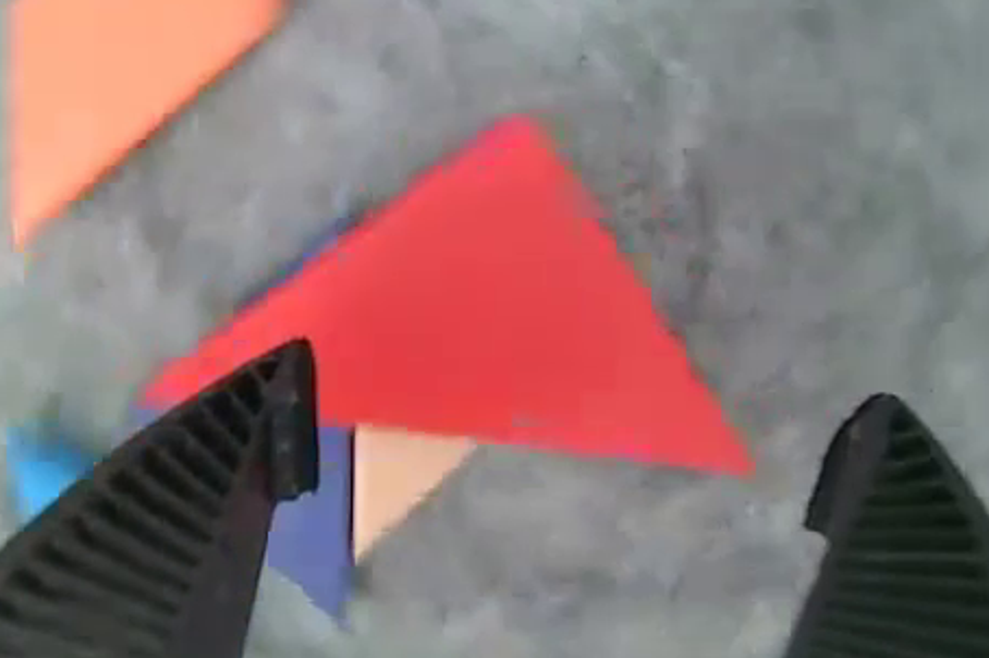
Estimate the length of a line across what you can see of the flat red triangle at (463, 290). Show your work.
True size: about 4.7 cm
Opposite edges: (447, 437), (482, 134)
Size in pixels = sqrt((482 - 447)^2 + (437 - 134)^2) = 305 px
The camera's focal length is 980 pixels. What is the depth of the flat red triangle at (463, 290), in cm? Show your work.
Depth = focal length * true size / size in pixels = 980 * 4.7 / 305 = 15.1 cm
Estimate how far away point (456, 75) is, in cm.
15.1
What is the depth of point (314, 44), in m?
0.148
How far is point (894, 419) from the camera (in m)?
0.110
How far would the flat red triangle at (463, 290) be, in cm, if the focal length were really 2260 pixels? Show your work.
Depth = focal length * true size / size in pixels = 2260 * 4.7 / 305 = 34.8 cm
